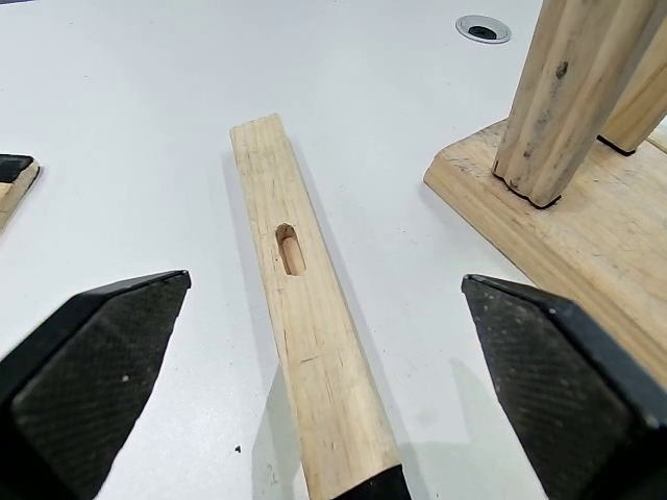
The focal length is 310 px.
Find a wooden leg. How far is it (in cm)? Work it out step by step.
Position in the image: (589, 46)
Opposite edges: (526, 61), (611, 109)
Apparent size = sqrt((611 - 526)^2 + (109 - 61)^2) = 98 px
True size ≈ 4.1 cm
Distance from the camera = focal length * true size / apparent size = 310 * 4.1 / 98 = 13.0 cm
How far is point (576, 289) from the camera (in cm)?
16.3
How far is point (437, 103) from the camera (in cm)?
26.6
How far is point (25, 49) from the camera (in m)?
0.271
